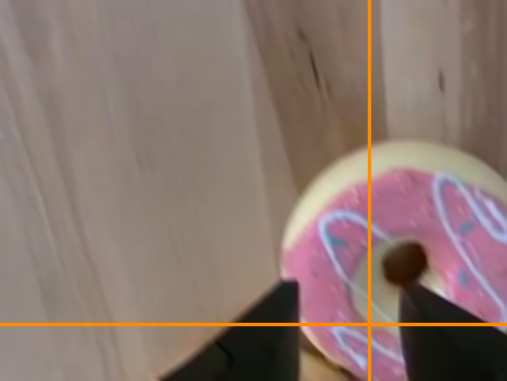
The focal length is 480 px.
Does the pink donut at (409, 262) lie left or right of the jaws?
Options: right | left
right
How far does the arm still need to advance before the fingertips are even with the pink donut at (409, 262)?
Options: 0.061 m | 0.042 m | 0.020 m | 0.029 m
0.061 m
